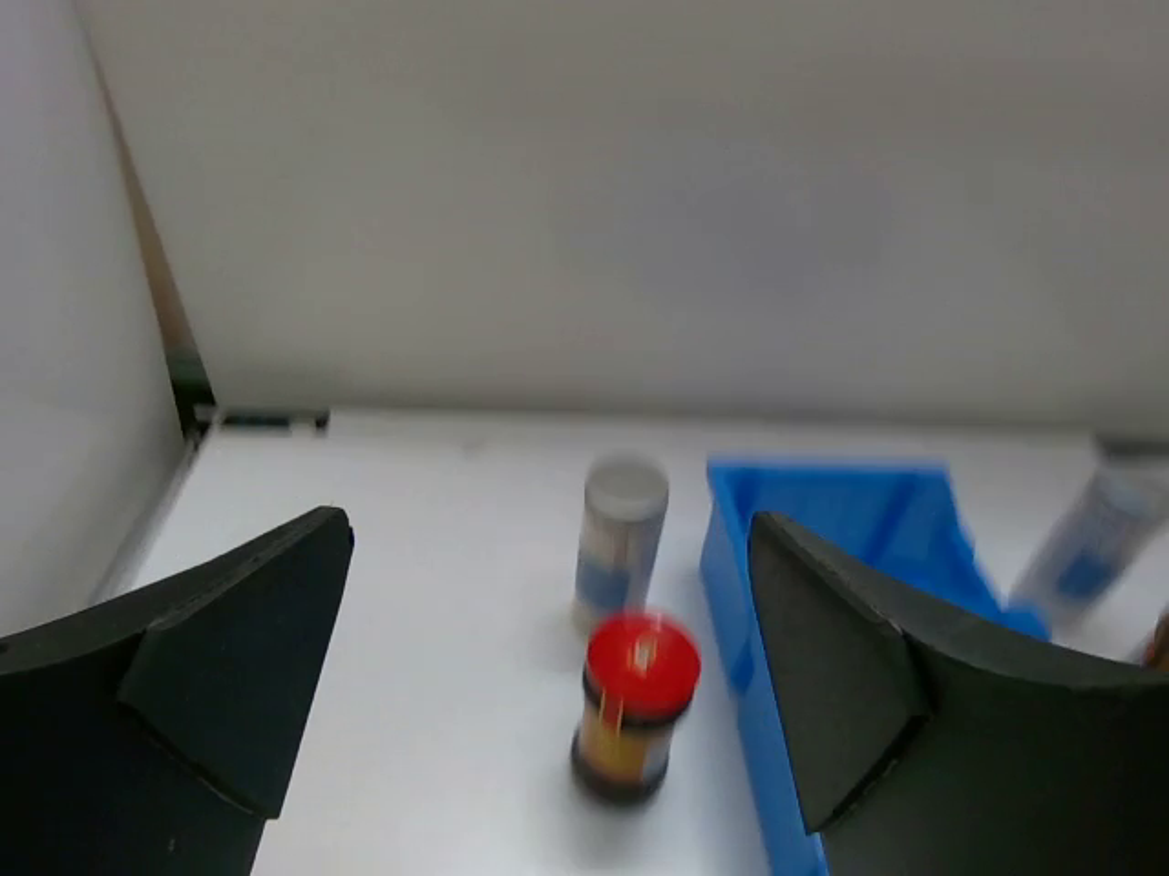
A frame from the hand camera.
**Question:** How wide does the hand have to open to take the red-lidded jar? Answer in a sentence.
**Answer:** I'd estimate 2.1 inches.

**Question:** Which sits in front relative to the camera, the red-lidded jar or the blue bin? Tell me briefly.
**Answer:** Should be the red-lidded jar.

